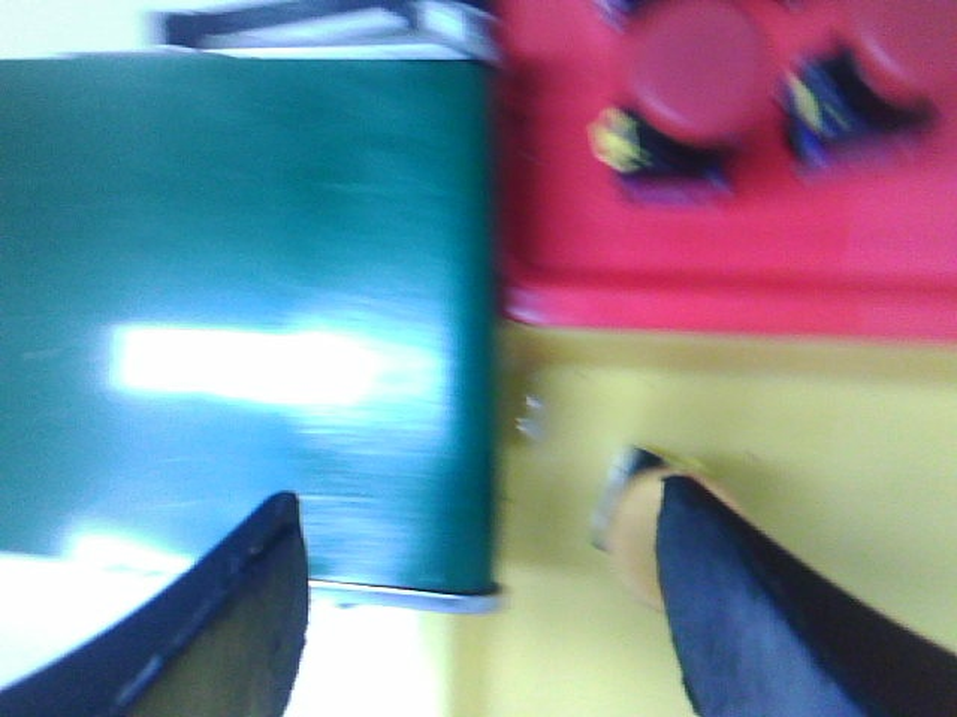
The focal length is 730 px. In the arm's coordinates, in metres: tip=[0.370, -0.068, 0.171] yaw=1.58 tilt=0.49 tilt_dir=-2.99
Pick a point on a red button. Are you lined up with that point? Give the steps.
Red button: pixel (699, 75)
Going straight down, the gripper lands at: (521, 482)
Gap right in the image: about 0.053 m
Gap up in the image: about 0.112 m
Image right, in the arm's axes = (cos(yaw), sin(yaw)) = (cos(1.58), sin(1.58)) = (-0.009, 1.000)
Image up, in the arm's axes = (-sin(yaw), cos(yaw)) = (-1.000, -0.009)
Move = gap right * image right + gap up * image up = 0.053 * (-0.009, 1.000) + 0.112 * (-1.000, -0.009) = (-0.112, 0.052) m
New position = tip + move = (0.370, -0.068) + (-0.112, 0.052) = (0.258, -0.016) m
Length of the move = sqrt((-0.112)^2 + 0.052^2) = 0.123 m
Lined up (within 0.02 m)? 0.123 >= 0.02, so no
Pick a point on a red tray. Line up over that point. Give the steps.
Red tray: pixel (845, 253)
Going straight down, the gripper lands at: (521, 482)
Gap right in the image: about 0.119 m
Gap up in the image: about 0.081 m
Image right, in the arm's axes = (cos(yaw), sin(yaw)) = (cos(1.58), sin(1.58)) = (-0.009, 1.000)
Image up, in the arm's axes = (-sin(yaw), cos(yaw)) = (-1.000, -0.009)
Move = gap right * image right + gap up * image up = 0.119 * (-0.009, 1.000) + 0.081 * (-1.000, -0.009) = (-0.082, 0.118) m
New position = tip + move = (0.370, -0.068) + (-0.082, 0.118) = (0.288, 0.050) m
Length of the move = sqrt((-0.082)^2 + 0.118^2) = 0.144 m
Lined up to begin with (within 0.02 m)? 0.144 >= 0.02, so no
